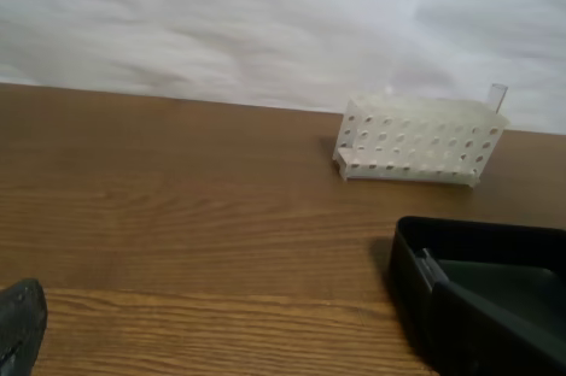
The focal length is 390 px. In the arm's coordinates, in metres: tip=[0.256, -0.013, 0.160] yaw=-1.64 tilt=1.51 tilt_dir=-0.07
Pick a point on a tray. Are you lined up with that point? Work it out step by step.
Tray: at (531, 242)
Spot straight below the gripper: below the picture
Gap right in the picture ≈ 0.283 m
Gap up in the picture ≈ 0.213 m
Picture right, in the arm's axes = (cos(yaw), sin(yaw)) = (cos(-1.64), sin(-1.64)) = (-0.069, -0.998)
Picture up, in the arm's axes = (-sin(yaw), cos(yaw)) = (0.998, -0.069)
Move = gap right * picture right + gap up * picture up = 0.283 * (-0.069, -0.998) + 0.213 * (0.998, -0.069) = (0.193, -0.297) m
Target = tip + move = (0.256, -0.013) + (0.193, -0.297) = (0.449, -0.310) m
Distance to move = sqrt(0.193^2 + (-0.297)^2) = 0.354 m
Lined up (within 0.02 m)? 0.354 >= 0.02, so no
